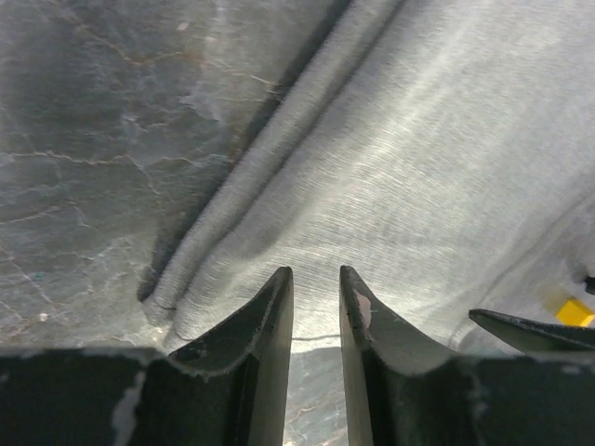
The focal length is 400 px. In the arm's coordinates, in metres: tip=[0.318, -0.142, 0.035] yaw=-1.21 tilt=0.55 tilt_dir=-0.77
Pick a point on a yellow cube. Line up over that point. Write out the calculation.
Yellow cube: pixel (575, 315)
Going straight down, the gripper lands at: (287, 238)
Offset right in the image ≈ 0.330 m
Offset up in the image ≈ -0.241 m
Image right, in the arm's axes = (cos(yaw), sin(yaw)) = (cos(-1.21), sin(-1.21)) = (0.353, -0.936)
Image up, in the arm's axes = (-sin(yaw), cos(yaw)) = (0.936, 0.353)
Move = offset right × image right + offset up × image up = 0.330 × (0.353, -0.936) + (-0.241) × (0.936, 0.353) = (-0.109, -0.394) m
New position = tip + move = (0.318, -0.142) + (-0.109, -0.394) = (0.209, -0.536) m
Length of the move = √((-0.109)² + (-0.394)²) = 0.409 m
Lined up to begin with (within 0.02 m)? 0.409 ≥ 0.02, so no
